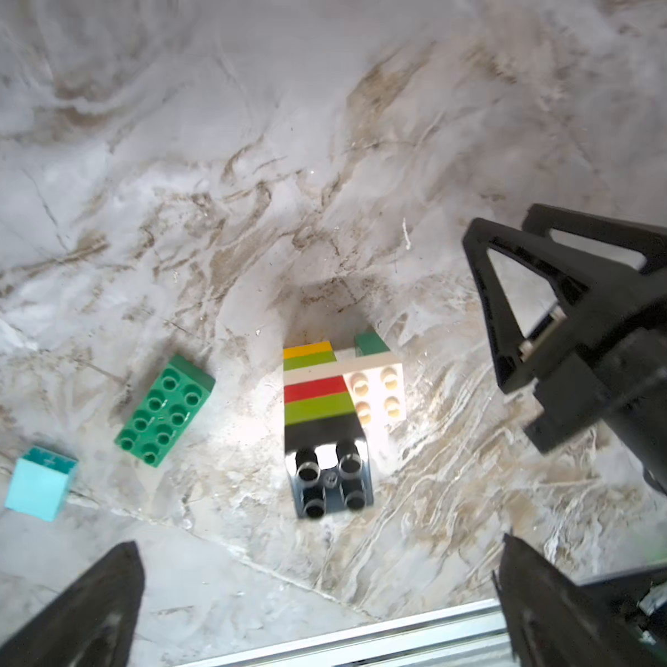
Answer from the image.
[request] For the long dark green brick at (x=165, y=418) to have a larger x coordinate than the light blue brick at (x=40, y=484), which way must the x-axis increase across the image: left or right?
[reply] right
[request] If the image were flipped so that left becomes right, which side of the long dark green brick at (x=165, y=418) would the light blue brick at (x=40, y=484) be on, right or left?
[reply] right
